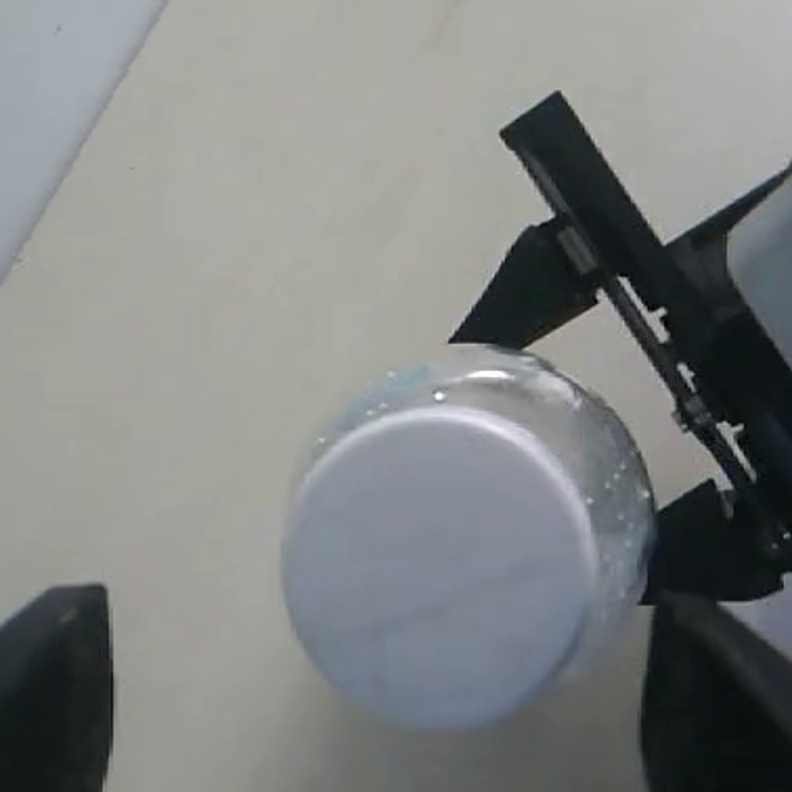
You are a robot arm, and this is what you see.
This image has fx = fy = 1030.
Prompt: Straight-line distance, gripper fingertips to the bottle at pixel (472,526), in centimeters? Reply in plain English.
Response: The straight-line distance between the gripper tips and the bottle at pixel (472,526) is 1.9 cm.

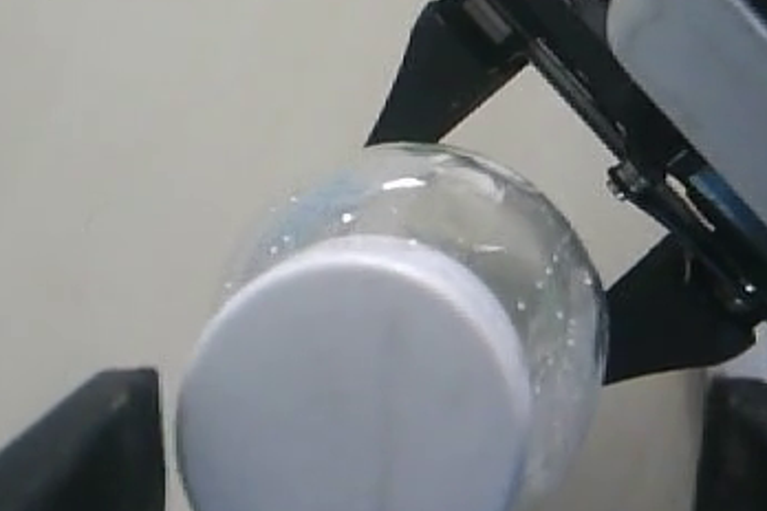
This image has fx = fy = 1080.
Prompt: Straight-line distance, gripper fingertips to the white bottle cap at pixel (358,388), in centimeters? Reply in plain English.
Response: The straight-line distance between the gripper tips and the white bottle cap at pixel (358,388) is 1.6 cm.

